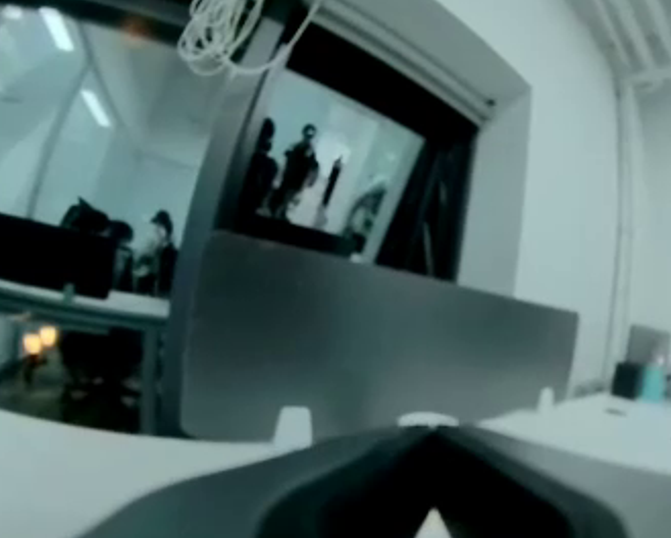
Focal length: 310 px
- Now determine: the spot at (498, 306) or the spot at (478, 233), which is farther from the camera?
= spot at (478, 233)
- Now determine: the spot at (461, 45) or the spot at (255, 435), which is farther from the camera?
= spot at (461, 45)
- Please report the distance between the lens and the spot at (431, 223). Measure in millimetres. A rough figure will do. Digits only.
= 1096
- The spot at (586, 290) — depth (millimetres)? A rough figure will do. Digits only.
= 1017
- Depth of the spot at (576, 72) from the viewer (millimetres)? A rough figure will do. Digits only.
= 1002
